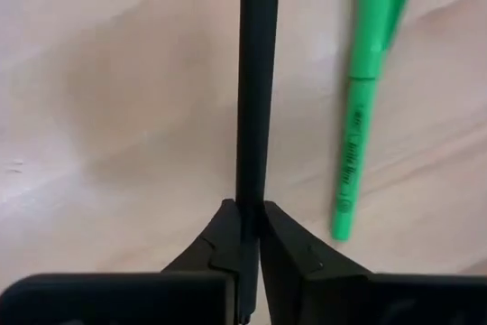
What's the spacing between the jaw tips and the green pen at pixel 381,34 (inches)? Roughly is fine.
Around 3 inches.

